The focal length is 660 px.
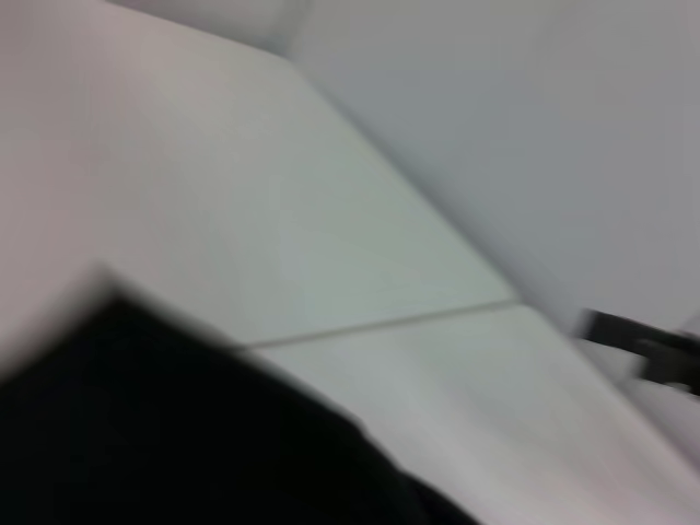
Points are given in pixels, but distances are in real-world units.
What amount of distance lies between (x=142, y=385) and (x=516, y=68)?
728 millimetres

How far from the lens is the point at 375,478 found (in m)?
0.444

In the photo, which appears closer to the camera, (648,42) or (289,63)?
(648,42)

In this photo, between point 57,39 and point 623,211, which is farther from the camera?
point 623,211

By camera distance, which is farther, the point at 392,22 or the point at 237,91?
the point at 392,22

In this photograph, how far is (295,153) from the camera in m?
0.811

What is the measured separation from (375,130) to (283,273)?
0.533 m

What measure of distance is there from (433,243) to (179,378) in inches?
18.73

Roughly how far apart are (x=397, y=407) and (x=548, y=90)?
56.4cm

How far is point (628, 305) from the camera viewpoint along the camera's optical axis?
85.2 cm

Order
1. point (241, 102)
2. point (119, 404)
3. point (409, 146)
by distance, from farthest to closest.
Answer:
point (409, 146)
point (241, 102)
point (119, 404)

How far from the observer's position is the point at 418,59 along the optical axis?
1.026 meters

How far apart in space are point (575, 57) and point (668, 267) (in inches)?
11.66

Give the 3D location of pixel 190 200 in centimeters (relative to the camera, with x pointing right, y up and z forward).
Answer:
(-13.5, 5.9, 59.7)

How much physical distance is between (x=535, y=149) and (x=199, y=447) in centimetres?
68.8

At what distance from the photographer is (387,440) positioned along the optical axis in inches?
19.27

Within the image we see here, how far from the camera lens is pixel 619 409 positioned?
75.2 centimetres

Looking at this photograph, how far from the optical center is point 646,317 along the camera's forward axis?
32.99 inches

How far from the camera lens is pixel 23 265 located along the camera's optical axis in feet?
1.404

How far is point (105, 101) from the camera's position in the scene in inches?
25.71

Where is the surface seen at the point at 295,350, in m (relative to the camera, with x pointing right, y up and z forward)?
(-0.036, -0.065, 0.513)

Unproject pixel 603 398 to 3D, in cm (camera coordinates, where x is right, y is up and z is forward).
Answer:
(29.2, -14.8, 75.2)

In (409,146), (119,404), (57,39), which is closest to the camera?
(119,404)
